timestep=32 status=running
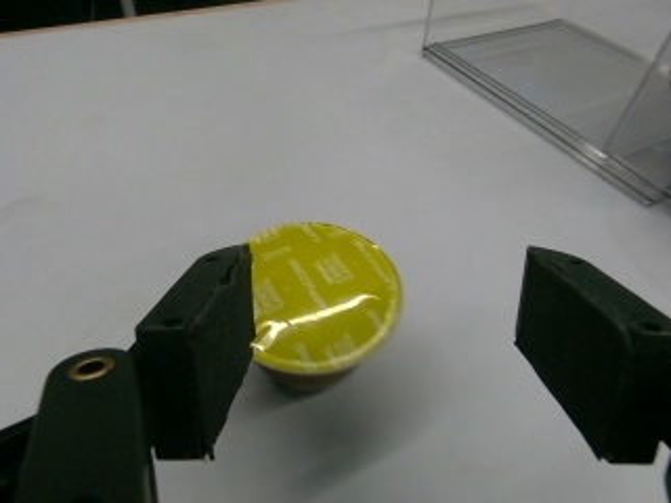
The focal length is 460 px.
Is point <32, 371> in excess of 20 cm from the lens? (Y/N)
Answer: N
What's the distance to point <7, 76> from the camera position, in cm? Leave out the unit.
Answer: 28.9
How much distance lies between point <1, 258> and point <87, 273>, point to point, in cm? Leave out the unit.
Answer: 3.1
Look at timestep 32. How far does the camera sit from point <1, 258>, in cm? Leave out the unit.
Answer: 17.8
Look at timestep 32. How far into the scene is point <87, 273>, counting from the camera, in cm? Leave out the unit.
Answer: 18.8
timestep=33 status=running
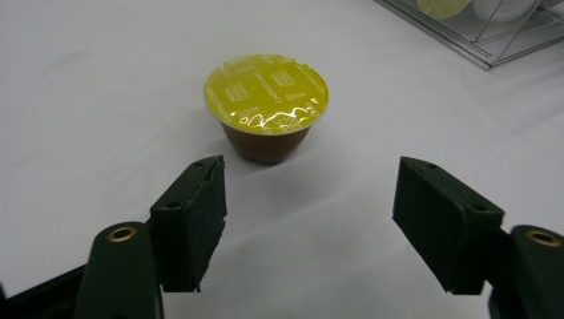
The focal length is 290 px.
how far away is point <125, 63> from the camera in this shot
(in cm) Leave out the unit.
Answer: 22.0
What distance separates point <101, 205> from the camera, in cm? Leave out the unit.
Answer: 13.6
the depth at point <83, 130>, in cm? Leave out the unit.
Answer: 15.9
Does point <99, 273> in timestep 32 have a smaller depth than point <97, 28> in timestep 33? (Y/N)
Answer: Y
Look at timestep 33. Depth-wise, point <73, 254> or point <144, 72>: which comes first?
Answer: point <73, 254>
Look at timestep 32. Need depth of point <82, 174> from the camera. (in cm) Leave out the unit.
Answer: 23.8
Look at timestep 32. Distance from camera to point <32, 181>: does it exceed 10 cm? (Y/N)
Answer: Y
